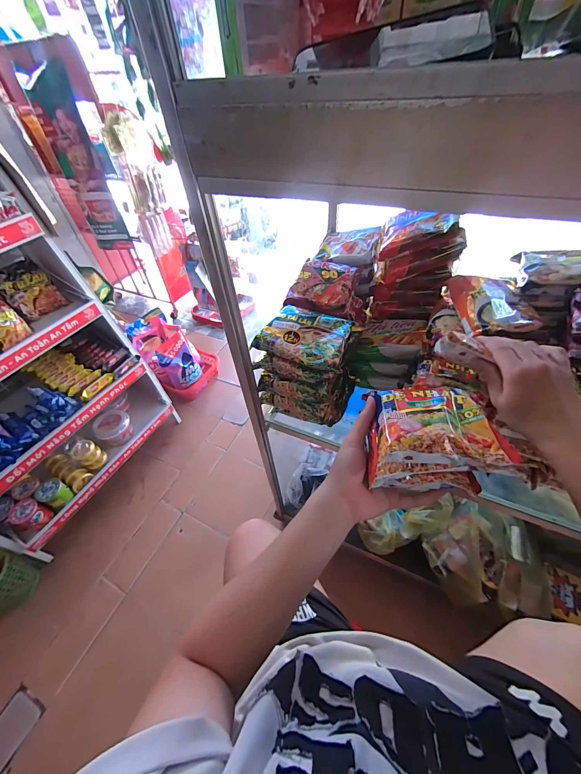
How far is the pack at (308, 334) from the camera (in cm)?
52.2
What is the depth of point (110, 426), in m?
1.25
